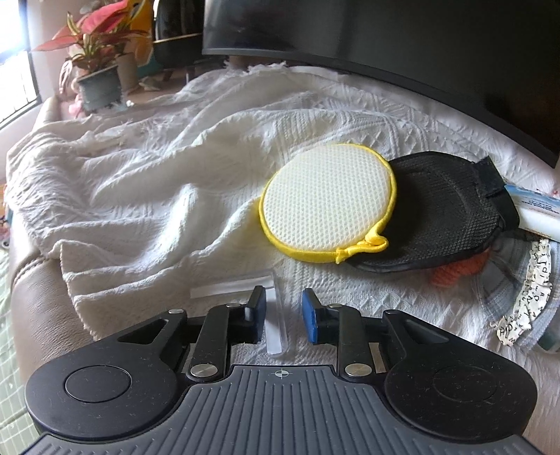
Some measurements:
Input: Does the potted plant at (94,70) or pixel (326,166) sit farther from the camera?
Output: the potted plant at (94,70)
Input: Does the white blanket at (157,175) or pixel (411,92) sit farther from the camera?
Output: pixel (411,92)
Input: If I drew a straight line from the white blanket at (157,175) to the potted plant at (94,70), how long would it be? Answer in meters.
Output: 0.361 meters
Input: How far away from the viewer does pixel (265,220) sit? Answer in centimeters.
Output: 21.3 centimeters
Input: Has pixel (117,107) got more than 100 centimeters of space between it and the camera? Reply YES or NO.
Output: NO
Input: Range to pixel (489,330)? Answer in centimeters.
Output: 13.7 centimeters
